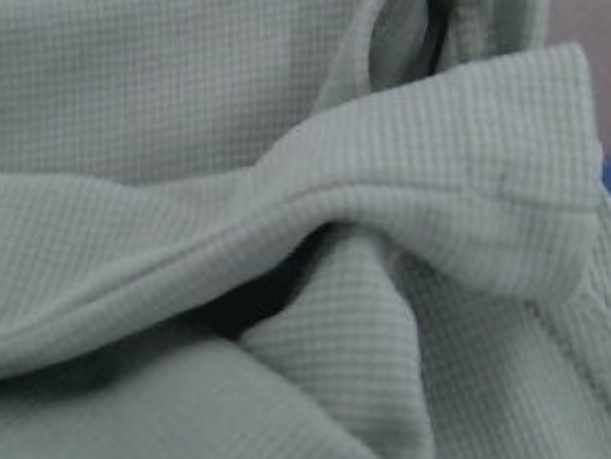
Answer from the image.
The distance between the lens and the spot at (169, 53) is 8.3 inches.
In this image, the depth of the spot at (161, 107) is roughly 8.1 inches.
The distance from the camera to the spot at (34, 15) is 8.2 inches.
